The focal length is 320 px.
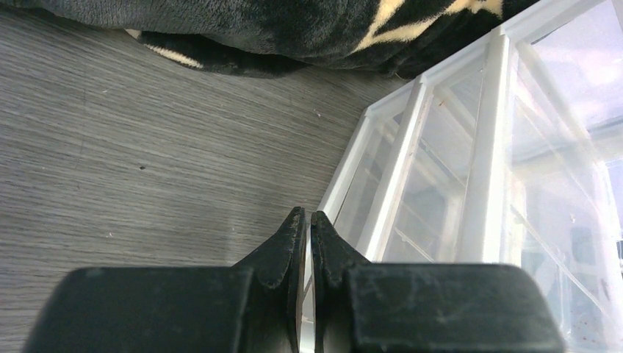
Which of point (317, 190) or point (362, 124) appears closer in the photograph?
point (317, 190)

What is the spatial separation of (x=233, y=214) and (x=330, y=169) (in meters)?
0.098

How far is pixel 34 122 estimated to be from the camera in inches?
6.42

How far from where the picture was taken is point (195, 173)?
0.674 ft

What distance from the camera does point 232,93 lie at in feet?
0.784

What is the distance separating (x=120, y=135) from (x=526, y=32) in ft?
0.836

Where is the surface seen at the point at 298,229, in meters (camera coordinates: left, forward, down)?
(0.004, 0.112, 0.018)

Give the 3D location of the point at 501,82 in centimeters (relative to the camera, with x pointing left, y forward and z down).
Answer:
(-10.3, 17.1, -5.2)

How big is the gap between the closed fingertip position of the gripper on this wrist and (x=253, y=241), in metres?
0.081

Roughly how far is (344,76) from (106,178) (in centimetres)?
23.3

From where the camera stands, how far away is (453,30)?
8.84 inches

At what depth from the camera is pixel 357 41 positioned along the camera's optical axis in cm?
21.3

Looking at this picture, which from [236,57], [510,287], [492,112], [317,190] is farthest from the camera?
[317,190]

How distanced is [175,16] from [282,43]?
0.066 metres

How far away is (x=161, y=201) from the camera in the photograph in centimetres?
18.9

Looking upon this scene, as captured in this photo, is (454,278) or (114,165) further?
(114,165)

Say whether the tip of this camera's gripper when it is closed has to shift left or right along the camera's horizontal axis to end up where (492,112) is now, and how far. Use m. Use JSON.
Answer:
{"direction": "right", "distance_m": 0.094}

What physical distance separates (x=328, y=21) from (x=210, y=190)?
127 millimetres

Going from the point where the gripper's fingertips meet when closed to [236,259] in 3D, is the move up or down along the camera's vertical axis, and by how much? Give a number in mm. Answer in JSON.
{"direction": "down", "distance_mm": 35}

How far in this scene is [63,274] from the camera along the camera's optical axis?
0.504 feet

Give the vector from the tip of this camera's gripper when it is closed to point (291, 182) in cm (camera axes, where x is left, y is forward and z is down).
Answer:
(1.3, 9.9, -1.5)

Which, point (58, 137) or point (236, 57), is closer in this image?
point (58, 137)

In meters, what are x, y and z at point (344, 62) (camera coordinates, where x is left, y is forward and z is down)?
(-0.026, 0.242, -0.089)

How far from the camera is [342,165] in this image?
0.272 meters

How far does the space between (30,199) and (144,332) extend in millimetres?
175

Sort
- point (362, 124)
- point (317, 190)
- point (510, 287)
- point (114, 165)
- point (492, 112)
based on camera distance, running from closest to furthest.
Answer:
point (510, 287), point (492, 112), point (114, 165), point (317, 190), point (362, 124)

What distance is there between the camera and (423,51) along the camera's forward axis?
0.243 metres
